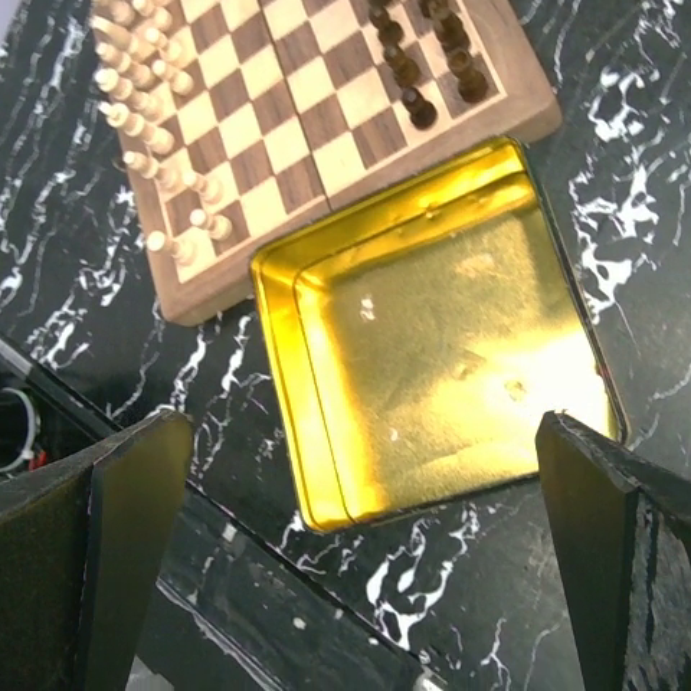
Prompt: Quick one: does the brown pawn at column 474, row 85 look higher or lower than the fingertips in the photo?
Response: higher

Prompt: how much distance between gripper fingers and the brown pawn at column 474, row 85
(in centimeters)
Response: 26.2 centimeters

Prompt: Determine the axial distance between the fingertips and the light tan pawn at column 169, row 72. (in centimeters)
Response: 34.7 centimeters

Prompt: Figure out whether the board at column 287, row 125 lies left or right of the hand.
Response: left

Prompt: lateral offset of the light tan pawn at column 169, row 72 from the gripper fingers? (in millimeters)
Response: 144 millimeters to the left

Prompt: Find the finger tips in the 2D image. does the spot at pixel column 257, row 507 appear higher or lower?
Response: lower

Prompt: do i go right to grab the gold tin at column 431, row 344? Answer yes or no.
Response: yes

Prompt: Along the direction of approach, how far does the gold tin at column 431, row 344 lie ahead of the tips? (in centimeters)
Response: 15.7 centimeters

